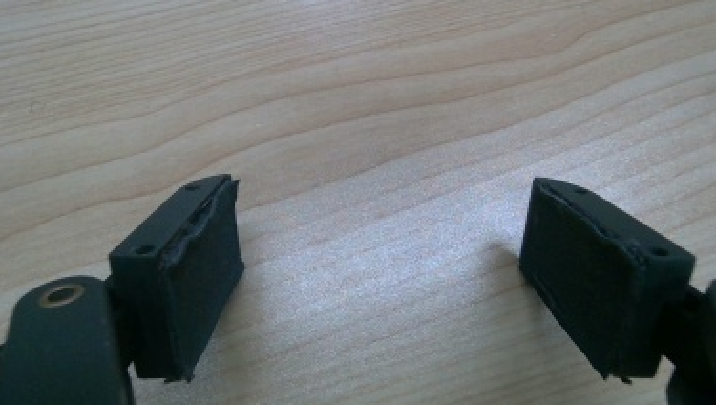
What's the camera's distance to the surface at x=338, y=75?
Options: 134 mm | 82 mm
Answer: 134 mm
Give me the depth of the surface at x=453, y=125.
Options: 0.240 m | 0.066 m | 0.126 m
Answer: 0.126 m
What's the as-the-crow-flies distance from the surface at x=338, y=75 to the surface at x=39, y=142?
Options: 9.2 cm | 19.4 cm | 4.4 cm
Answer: 9.2 cm
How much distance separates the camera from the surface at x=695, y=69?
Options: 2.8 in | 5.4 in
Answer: 5.4 in
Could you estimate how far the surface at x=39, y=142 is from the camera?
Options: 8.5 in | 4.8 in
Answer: 4.8 in
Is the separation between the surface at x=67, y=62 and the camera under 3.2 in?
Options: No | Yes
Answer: No
